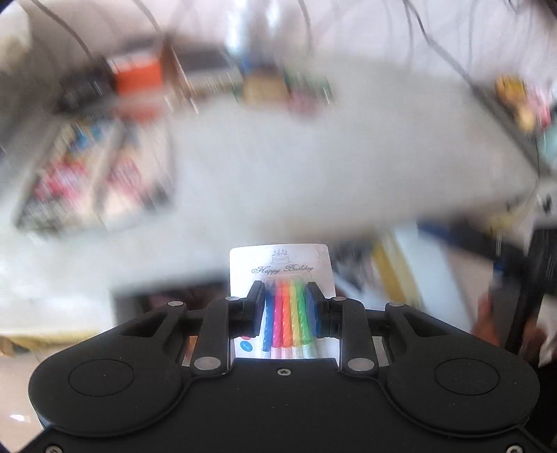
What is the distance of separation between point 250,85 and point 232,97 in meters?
0.03

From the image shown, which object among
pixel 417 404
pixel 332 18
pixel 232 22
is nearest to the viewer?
pixel 417 404

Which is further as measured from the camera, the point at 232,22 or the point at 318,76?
the point at 318,76

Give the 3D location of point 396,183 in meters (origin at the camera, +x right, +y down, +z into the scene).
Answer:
(0.130, -0.048, 0.278)

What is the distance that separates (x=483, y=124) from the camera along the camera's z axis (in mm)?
480

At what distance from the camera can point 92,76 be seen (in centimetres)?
22.1

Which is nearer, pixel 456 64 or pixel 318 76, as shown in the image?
pixel 318 76

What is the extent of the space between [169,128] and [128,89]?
0.10 metres

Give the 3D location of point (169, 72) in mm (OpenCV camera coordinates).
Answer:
(-167, -224, 308)

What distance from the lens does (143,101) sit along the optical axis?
0.924ft

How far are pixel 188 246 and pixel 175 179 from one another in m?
0.07

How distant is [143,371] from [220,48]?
0.46 metres

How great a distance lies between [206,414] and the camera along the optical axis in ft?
0.14

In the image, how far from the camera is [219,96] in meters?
0.30

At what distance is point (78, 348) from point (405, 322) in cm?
10.8

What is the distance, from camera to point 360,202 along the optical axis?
251 millimetres

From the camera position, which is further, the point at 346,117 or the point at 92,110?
the point at 346,117

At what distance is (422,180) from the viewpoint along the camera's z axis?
29.2cm

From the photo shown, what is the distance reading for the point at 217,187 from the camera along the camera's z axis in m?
0.23

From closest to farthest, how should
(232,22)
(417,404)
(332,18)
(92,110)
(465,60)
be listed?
(417,404)
(92,110)
(232,22)
(332,18)
(465,60)

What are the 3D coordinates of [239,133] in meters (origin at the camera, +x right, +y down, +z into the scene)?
(-0.049, -0.102, 0.275)

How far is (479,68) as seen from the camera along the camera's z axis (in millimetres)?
495

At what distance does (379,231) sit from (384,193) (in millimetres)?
48
